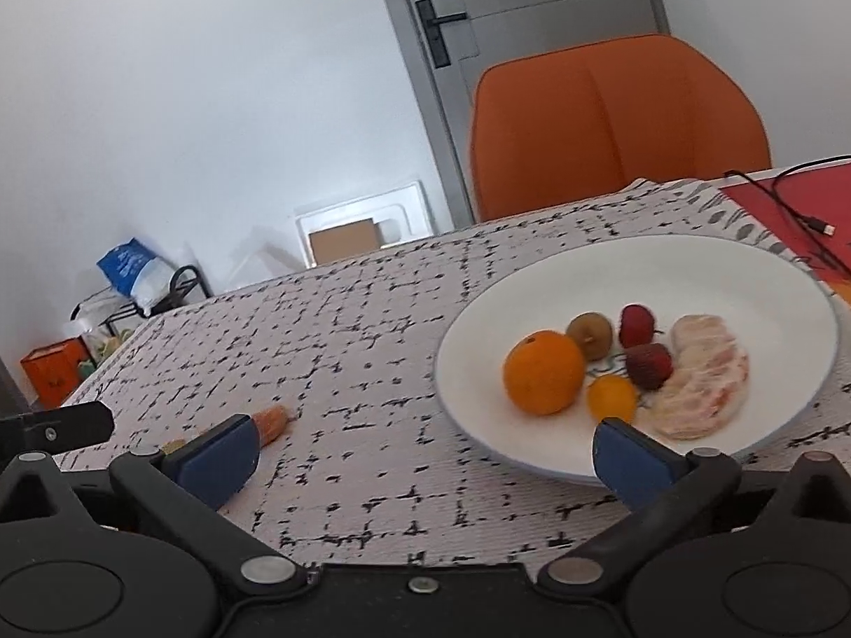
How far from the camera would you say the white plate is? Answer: Approximately 0.225 metres.
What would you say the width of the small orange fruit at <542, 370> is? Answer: Just about 0.041 metres.
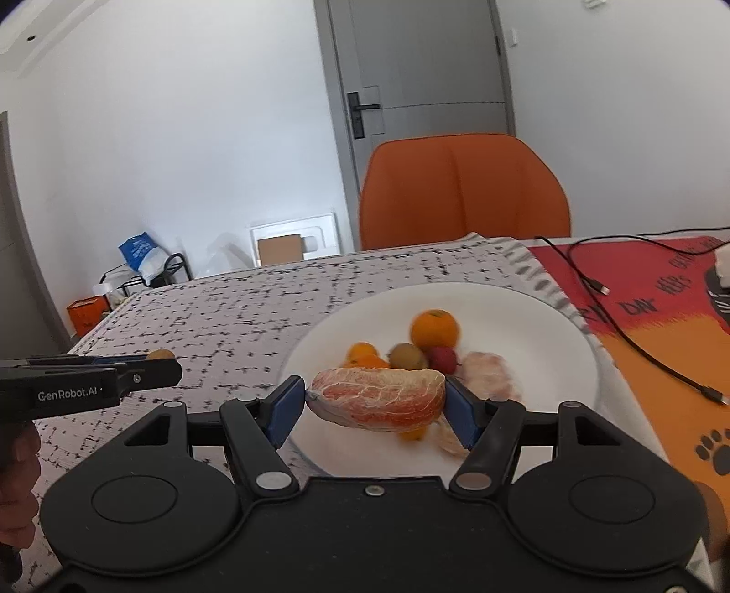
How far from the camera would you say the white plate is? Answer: Approximately 0.207 metres.
